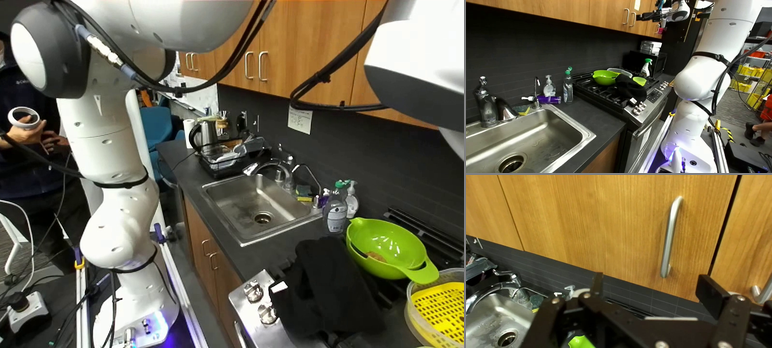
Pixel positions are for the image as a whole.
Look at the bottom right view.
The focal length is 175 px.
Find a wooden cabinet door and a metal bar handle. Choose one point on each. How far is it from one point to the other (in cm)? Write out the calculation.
Wooden cabinet door: pixel (609, 223), depth ≈ 25.7 cm
Metal bar handle: pixel (669, 237), depth ≈ 19.1 cm
Offset across the image ≈ 7.5 cm
Depth offset = 25.7 - 19.1 = 6.6 cm
Straight-line distance = sqrt(offset across the image^2 + depth offset^2) = sqrt(7.5^2 + 6.6^2) = 10.0 cm
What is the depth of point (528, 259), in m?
0.945
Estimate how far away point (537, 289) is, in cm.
101.8
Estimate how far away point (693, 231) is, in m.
0.207
